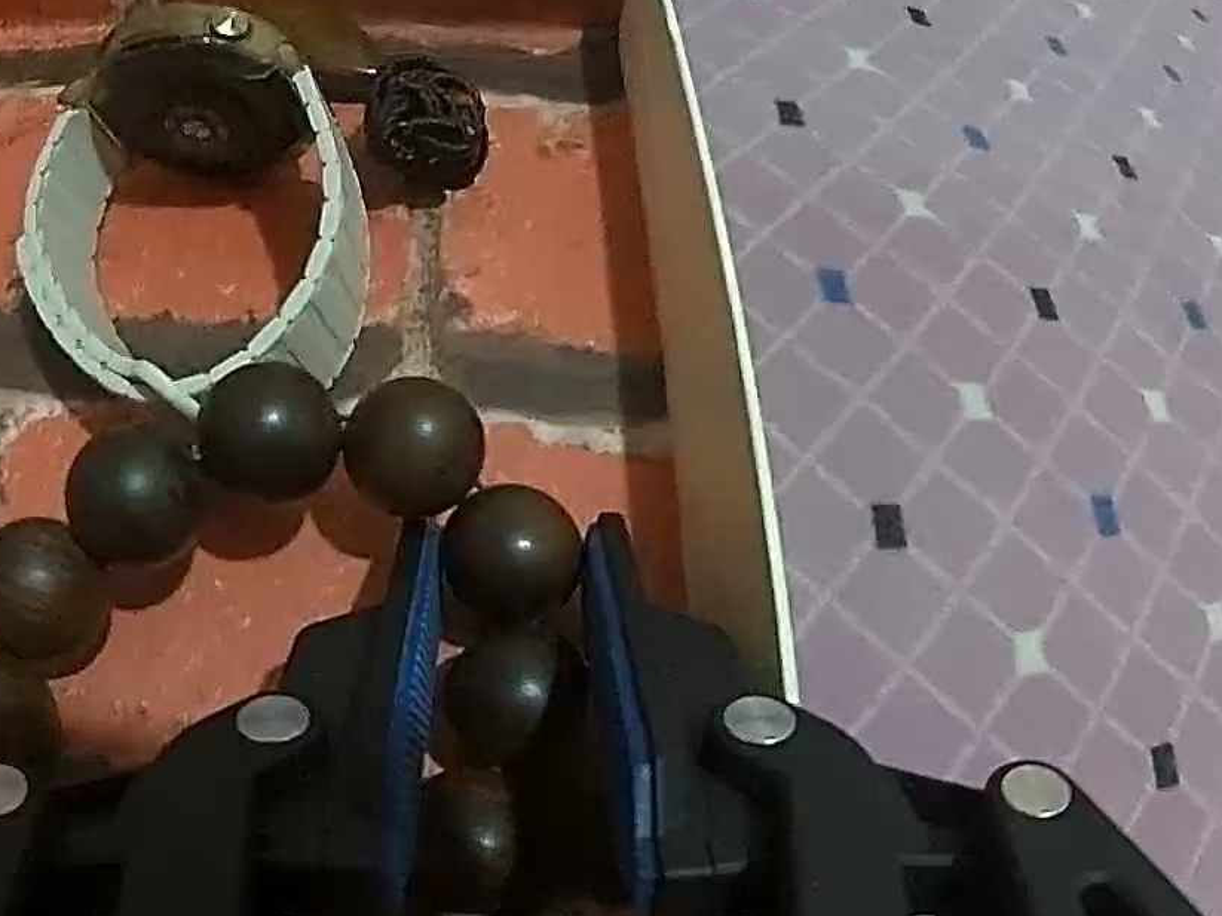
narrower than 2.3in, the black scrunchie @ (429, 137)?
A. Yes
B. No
A
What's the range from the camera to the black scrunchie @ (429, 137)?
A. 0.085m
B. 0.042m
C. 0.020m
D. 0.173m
D
